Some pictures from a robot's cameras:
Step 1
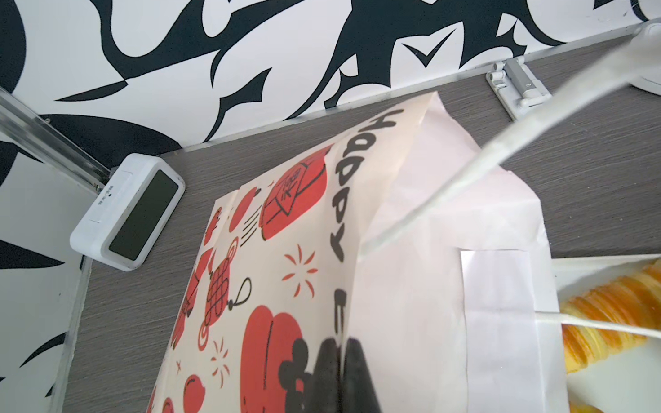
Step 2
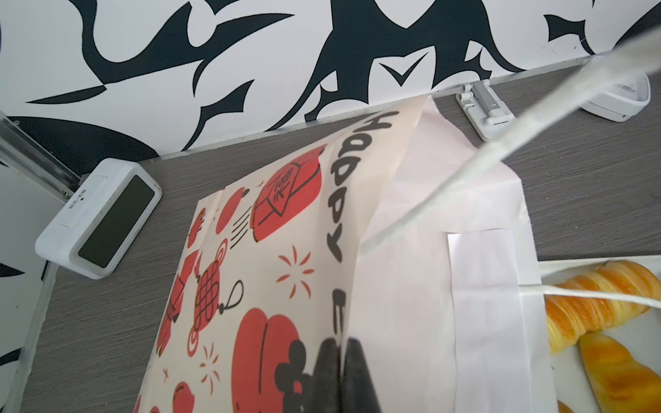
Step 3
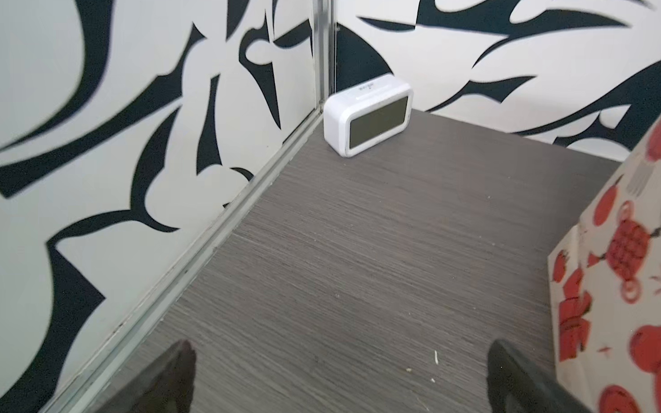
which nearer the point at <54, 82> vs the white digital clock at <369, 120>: The point at <54, 82>.
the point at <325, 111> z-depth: 0.407m.
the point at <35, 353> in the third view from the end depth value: 0.410m.
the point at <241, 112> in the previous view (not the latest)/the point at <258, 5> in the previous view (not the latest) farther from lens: The point at <241, 112> in the previous view (not the latest).
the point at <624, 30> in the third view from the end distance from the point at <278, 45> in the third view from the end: 0.596m.
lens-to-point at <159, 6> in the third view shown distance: 0.267m.
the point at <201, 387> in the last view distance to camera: 0.258m.
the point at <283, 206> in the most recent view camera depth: 0.380m.
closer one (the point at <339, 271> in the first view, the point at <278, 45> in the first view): The point at <339, 271> in the first view.
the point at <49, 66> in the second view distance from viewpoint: 0.381m.
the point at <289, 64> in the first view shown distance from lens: 0.445m.
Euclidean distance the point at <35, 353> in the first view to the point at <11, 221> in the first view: 0.163m.
